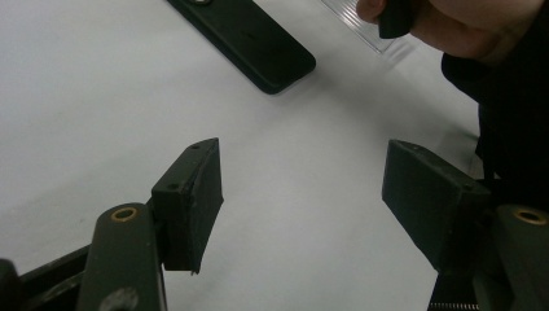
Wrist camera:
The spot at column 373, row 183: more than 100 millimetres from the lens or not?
Yes

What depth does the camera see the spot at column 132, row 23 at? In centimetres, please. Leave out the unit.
21.8

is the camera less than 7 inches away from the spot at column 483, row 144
No

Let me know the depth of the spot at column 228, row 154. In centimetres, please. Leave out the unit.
19.2

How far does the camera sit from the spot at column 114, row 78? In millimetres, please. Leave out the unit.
188

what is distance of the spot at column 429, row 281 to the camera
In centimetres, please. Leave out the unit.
20.4

